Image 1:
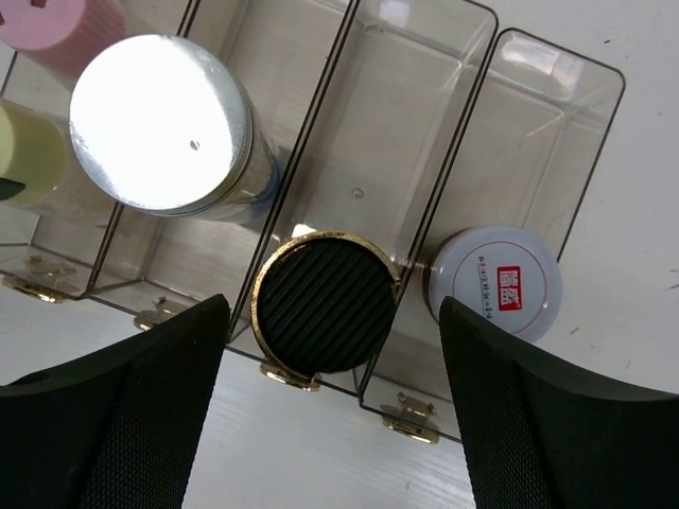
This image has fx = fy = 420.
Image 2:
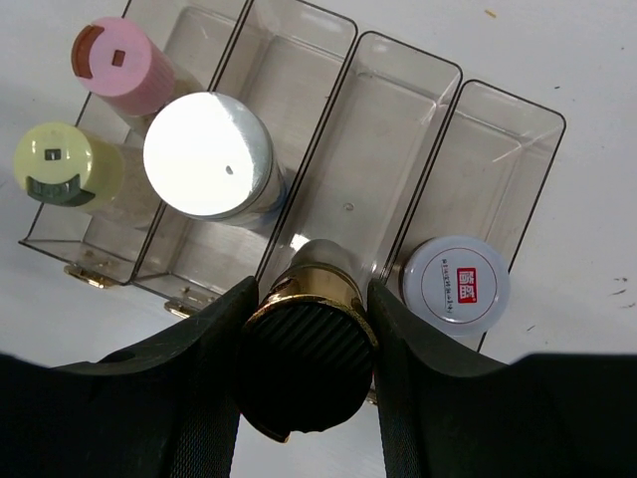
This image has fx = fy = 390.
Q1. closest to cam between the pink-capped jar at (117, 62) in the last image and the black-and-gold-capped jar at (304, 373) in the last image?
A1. The black-and-gold-capped jar.

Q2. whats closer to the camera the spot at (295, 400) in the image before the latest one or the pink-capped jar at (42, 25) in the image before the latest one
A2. The pink-capped jar at (42, 25) in the image before the latest one.

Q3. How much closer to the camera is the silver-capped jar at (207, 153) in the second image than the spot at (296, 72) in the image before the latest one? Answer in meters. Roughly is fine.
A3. 0.11 m.

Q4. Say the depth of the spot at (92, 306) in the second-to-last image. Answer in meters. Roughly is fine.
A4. 0.28 m.

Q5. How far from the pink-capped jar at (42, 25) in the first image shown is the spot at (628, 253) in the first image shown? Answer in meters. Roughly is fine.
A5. 0.36 m.

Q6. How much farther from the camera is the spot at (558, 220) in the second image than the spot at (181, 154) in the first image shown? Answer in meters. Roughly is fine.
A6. 0.19 m.

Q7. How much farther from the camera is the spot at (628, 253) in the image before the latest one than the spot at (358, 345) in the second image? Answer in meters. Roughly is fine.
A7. 0.19 m.

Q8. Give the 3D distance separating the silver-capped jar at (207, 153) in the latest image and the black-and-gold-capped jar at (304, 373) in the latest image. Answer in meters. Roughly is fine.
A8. 0.11 m.

